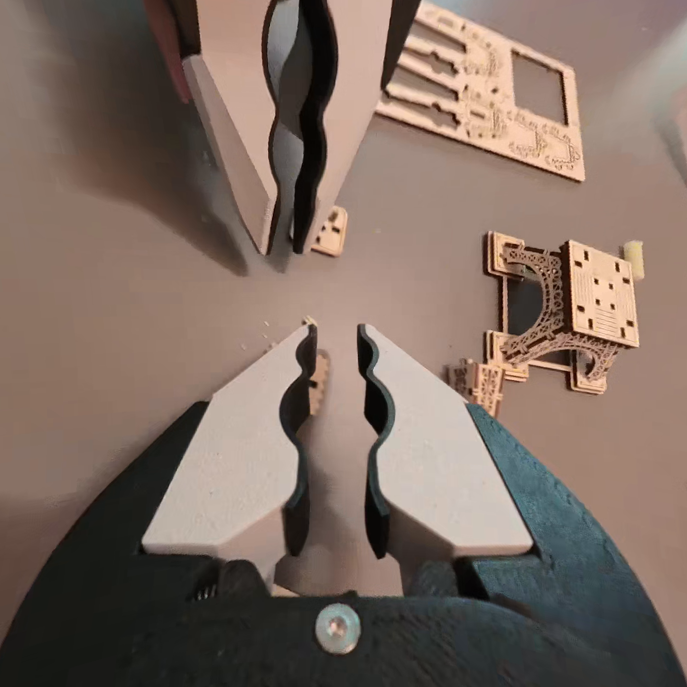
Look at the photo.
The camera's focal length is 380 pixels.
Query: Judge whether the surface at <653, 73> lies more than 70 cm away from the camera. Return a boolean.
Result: false
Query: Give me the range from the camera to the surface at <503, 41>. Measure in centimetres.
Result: Close to 26.6 cm.
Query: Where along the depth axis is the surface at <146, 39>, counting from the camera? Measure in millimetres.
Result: The depth is 178 mm.
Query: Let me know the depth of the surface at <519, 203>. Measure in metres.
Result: Somewhere near 0.241 m.
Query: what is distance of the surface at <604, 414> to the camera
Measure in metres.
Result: Roughly 0.228 m from the viewpoint.
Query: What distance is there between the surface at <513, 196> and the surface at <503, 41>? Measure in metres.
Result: It's about 0.113 m.
